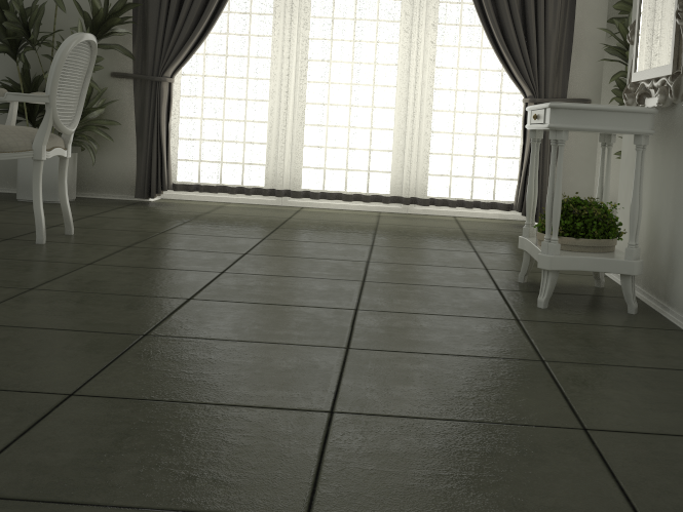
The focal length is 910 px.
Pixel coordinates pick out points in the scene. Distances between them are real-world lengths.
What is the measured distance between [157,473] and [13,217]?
13.8 ft

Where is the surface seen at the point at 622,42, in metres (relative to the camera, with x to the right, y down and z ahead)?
(1.99, -1.51, 6.28)

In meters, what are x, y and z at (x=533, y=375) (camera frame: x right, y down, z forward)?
(0.54, 0.33, 2.56)

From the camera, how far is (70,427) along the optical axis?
1962 millimetres

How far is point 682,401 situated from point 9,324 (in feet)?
6.45

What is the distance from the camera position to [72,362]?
8.04 ft

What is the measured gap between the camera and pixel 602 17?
6.62 metres

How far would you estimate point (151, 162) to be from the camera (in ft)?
22.1

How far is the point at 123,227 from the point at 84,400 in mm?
3317

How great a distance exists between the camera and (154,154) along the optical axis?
261 inches

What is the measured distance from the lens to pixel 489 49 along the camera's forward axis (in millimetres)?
6620

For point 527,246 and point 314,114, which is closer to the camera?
point 527,246

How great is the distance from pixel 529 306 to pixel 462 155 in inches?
133

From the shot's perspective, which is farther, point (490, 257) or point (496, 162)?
point (496, 162)

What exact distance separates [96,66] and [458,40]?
2.64 metres

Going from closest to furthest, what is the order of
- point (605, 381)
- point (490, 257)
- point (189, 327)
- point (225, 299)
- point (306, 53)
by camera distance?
point (605, 381) < point (189, 327) < point (225, 299) < point (490, 257) < point (306, 53)

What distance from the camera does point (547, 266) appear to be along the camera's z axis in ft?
11.5

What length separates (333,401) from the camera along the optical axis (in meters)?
2.23

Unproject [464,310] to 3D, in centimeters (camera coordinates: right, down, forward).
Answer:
(46, 20, 343)

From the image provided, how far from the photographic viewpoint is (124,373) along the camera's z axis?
237 centimetres

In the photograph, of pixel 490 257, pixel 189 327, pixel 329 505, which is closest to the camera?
pixel 329 505

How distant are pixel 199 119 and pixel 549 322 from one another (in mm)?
4262

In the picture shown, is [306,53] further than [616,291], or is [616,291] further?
[306,53]
